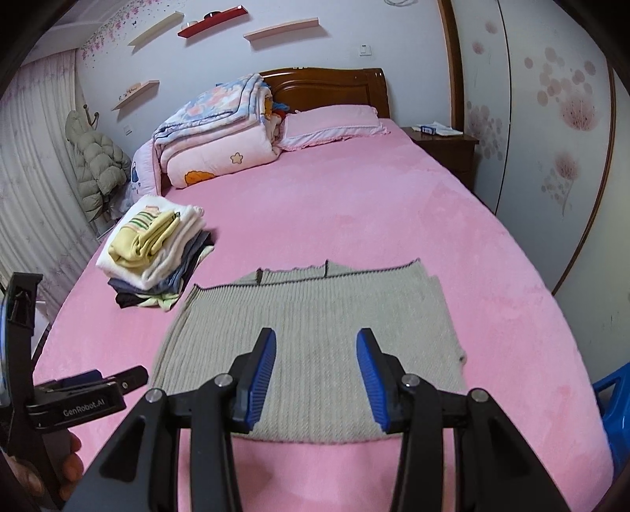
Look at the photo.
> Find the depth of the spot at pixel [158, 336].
17.4 inches
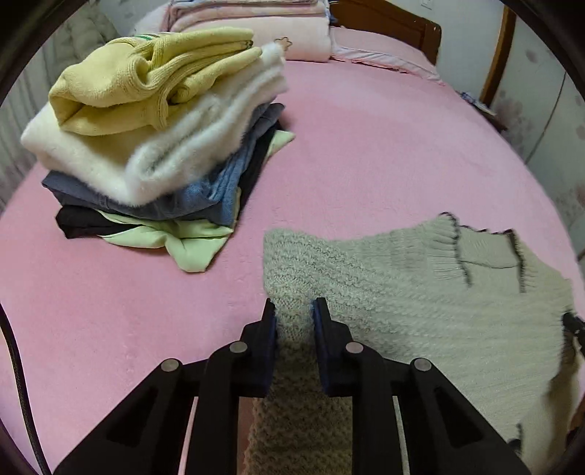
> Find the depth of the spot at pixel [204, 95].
5.4 inches
